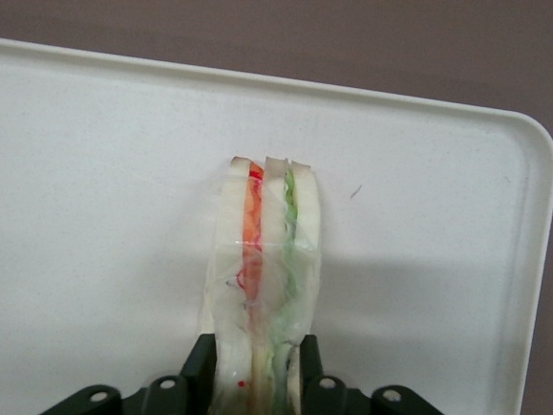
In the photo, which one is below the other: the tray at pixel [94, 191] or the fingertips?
the fingertips
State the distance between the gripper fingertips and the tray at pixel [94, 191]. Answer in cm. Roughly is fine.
13 centimeters
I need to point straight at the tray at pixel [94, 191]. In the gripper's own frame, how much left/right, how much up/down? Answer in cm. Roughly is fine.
left by 10 centimeters and up by 7 centimeters
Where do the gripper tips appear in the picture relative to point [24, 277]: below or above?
below
